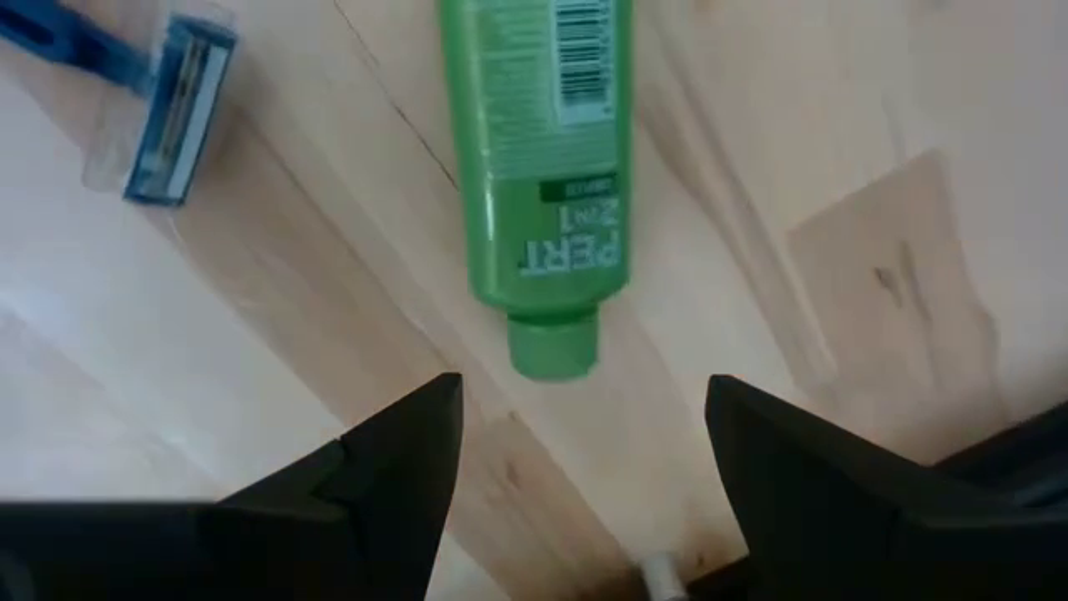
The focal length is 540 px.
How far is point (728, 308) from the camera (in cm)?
14.8
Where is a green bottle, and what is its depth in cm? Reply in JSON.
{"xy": [536, 50], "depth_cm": 9.8}
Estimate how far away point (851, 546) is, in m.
0.064
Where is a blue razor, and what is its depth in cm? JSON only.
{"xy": [172, 77], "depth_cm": 10.1}
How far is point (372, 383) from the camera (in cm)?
14.7
